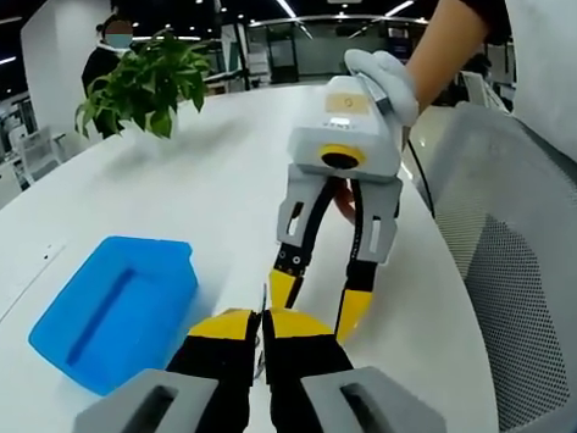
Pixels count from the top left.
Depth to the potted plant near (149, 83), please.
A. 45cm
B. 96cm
A. 45cm
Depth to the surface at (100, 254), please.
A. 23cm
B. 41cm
A. 23cm
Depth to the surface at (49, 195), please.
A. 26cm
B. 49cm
B. 49cm
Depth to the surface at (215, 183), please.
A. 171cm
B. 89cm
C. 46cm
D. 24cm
C. 46cm
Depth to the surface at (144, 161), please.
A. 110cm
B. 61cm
B. 61cm
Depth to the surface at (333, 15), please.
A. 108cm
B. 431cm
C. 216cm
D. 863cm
B. 431cm
